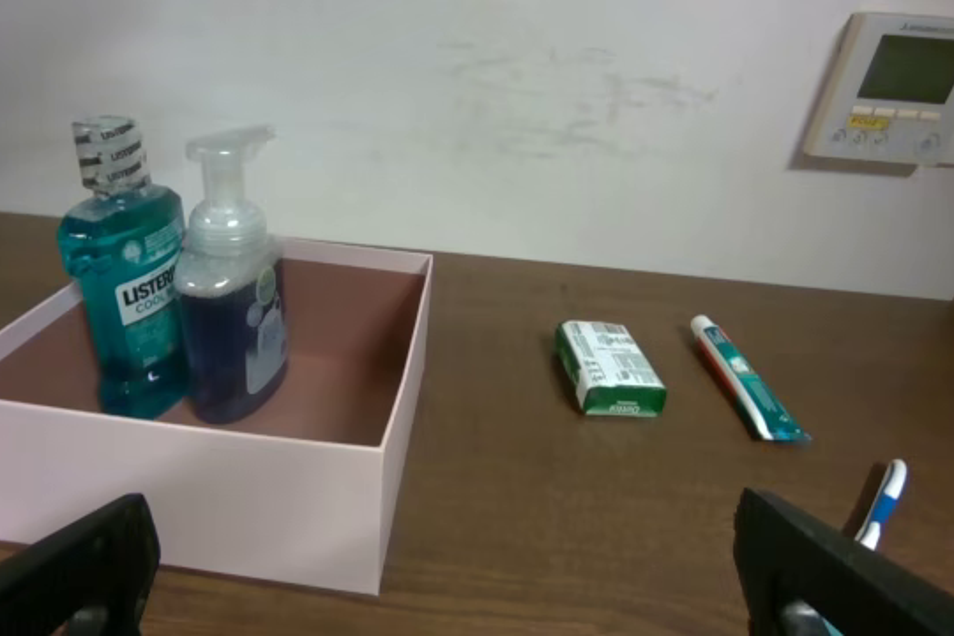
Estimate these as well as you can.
### With respect to the gripper, is the container at x=189, y=481 located on the left or on the right?
left

### From this vantage point, how far off is the container at x=189, y=481? Give it in millimetres. A rough figure will do.
232

